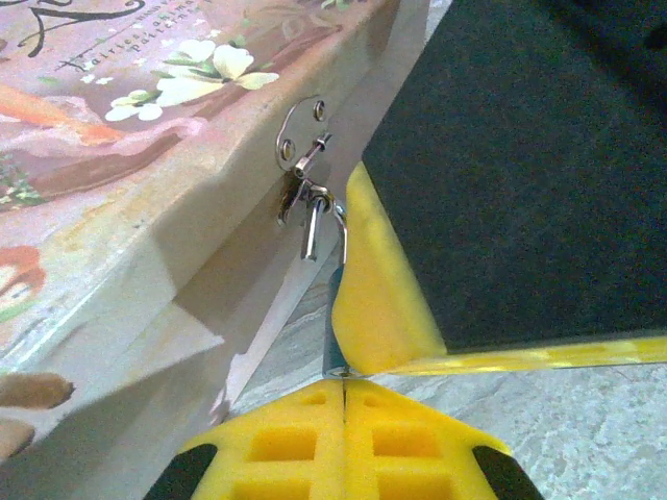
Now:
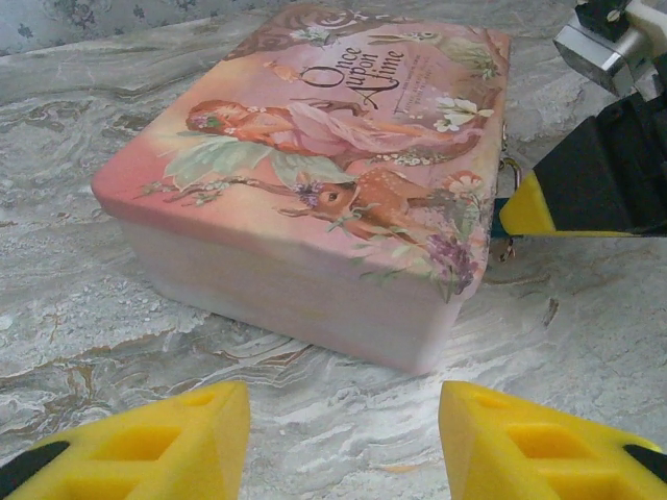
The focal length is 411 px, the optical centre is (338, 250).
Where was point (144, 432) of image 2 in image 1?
on the gripper
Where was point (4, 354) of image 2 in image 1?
out of view
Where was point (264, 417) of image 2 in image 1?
out of view
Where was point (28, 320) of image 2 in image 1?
out of view
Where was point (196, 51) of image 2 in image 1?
out of view
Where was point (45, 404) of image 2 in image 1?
out of view
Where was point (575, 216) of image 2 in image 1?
moved
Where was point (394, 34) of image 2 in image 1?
out of view
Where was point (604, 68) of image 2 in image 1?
moved
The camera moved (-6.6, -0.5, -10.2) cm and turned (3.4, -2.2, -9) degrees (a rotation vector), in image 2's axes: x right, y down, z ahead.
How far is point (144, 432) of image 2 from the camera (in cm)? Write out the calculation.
Match in image 1: it moves with the camera, so can't triangulate
Estimated depth ≈ 7.2 cm
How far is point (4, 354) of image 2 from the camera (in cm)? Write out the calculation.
Match in image 1: out of view, so can't triangulate
Estimated depth ≈ 21.8 cm
